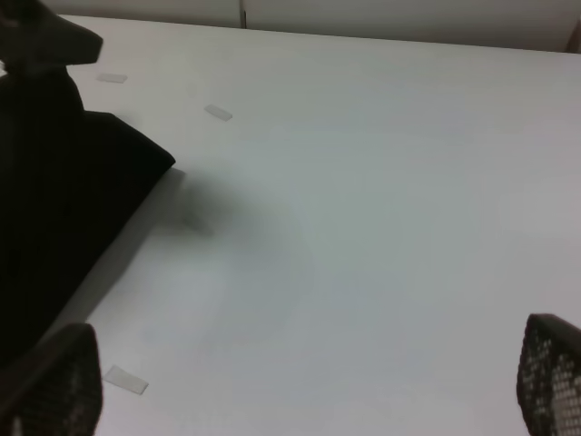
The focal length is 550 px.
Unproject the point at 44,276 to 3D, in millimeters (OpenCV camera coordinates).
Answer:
(-173, 40, 388)

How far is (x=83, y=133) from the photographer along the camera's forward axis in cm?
42.3

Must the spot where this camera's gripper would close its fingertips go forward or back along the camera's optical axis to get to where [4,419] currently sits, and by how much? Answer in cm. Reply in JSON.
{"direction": "back", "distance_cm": 3.0}

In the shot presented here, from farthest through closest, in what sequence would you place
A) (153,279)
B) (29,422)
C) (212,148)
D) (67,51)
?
(212,148), (153,279), (67,51), (29,422)

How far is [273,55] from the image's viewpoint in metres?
0.650

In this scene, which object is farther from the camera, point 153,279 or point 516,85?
point 516,85

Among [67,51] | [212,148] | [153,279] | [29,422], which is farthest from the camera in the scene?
[212,148]

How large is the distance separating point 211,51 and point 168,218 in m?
0.269

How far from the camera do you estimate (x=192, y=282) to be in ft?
1.394

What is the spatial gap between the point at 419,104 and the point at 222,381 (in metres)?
0.368

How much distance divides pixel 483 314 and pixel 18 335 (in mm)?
325

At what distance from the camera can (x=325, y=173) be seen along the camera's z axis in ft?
1.692

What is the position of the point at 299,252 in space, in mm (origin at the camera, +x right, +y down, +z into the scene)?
(5, 28, 449)

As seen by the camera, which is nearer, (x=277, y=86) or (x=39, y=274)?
(x=39, y=274)

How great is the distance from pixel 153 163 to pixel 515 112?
14.83 inches

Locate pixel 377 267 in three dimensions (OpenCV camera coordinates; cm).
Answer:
(6.8, 3.9, 44.1)

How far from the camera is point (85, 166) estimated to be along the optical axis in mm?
427

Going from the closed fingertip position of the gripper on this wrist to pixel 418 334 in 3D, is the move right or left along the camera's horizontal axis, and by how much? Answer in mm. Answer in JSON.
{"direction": "right", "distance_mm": 88}

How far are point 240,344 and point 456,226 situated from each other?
0.211 m

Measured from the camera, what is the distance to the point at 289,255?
448 mm

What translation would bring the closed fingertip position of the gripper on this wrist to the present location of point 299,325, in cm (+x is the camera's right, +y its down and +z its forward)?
(0.2, 4.8, 28.3)

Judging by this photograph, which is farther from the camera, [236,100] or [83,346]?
[236,100]

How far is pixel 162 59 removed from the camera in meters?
0.637

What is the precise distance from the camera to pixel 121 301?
0.411 m

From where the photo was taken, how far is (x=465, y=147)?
0.547 meters

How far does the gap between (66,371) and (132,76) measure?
0.551m

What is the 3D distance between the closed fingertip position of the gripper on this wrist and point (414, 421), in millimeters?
265
